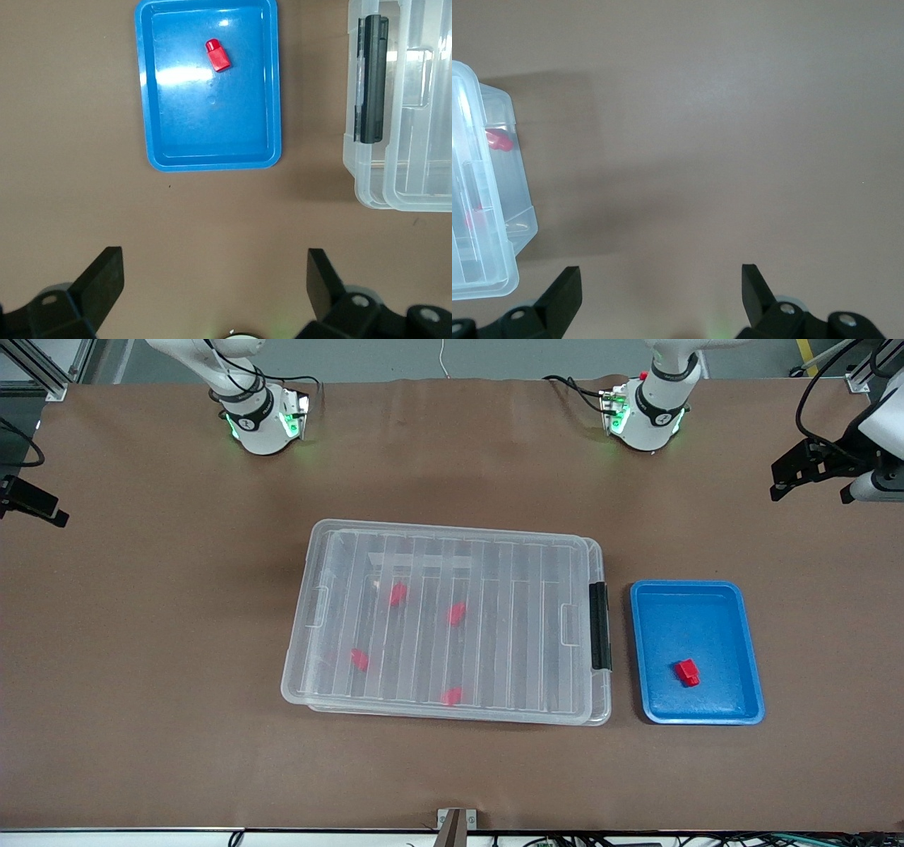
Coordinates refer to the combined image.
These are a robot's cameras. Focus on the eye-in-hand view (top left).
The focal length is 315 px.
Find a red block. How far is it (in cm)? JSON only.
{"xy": [218, 55], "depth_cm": 58.6}
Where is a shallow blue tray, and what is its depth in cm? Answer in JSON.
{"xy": [207, 129], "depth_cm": 63.7}
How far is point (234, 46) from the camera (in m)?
0.607
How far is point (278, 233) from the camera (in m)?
0.668
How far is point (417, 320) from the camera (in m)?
0.093
